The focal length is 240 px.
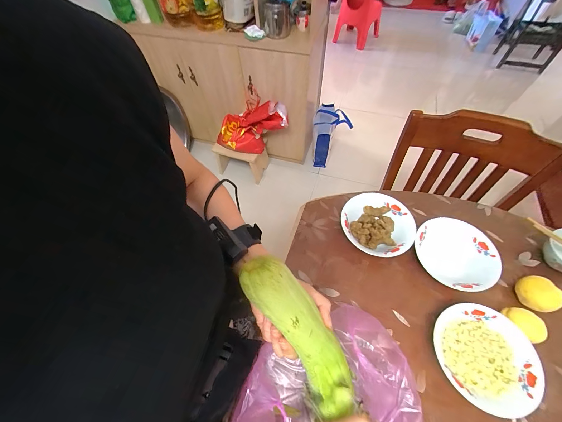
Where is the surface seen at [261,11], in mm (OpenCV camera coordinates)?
(-99, -1011, 1213)

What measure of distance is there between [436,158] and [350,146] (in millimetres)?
1367

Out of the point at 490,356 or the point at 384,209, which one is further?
the point at 384,209

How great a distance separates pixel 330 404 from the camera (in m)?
0.309

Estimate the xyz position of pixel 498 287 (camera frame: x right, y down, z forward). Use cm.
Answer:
(48.6, 17.0, 53.5)

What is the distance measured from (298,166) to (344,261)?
4.296 feet

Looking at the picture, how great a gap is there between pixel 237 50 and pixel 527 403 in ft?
5.393

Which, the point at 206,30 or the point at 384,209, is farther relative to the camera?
the point at 206,30

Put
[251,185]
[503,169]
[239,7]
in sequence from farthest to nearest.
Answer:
[251,185], [239,7], [503,169]

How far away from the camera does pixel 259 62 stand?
52.30 inches

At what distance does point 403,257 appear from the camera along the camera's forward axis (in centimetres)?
57.2

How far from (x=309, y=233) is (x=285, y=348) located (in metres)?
0.365

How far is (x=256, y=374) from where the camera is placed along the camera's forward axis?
38.7cm

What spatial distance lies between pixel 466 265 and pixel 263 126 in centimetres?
124.2

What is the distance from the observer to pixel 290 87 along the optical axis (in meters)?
1.418

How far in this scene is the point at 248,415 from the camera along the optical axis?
361 mm

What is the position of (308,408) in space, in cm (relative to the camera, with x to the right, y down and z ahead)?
(5.1, 36.3, 44.2)

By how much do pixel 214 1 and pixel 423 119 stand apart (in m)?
1.195

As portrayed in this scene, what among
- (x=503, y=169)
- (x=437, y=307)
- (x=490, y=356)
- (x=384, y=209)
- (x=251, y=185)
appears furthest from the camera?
(x=251, y=185)

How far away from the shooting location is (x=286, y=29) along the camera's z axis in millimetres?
1260

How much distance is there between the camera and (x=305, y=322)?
27.7cm

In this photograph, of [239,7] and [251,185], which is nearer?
[239,7]

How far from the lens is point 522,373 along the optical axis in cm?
42.5
